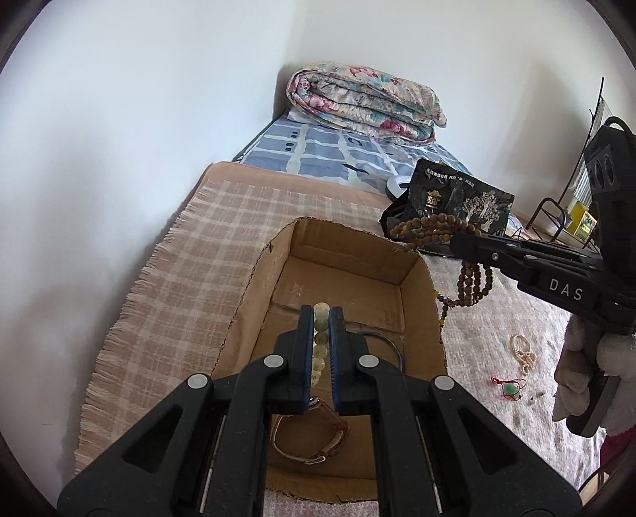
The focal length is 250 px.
Would you say the spot at pixel [136, 301] sits under 9 cm away from the camera? Reply YES or NO. -> NO
Where along the depth axis is the spot at pixel [235, 150], counting from the camera, in cm? -> 59.7 cm
Range to the spot at pixel [468, 245], in cm? -> 15.1 cm
Which is the more distant of the spot at pixel [170, 409] and the spot at pixel [484, 157]? -> the spot at pixel [484, 157]
For the spot at pixel [391, 46] and the spot at pixel [408, 171], whose distance to the camera is larger? -> the spot at pixel [391, 46]
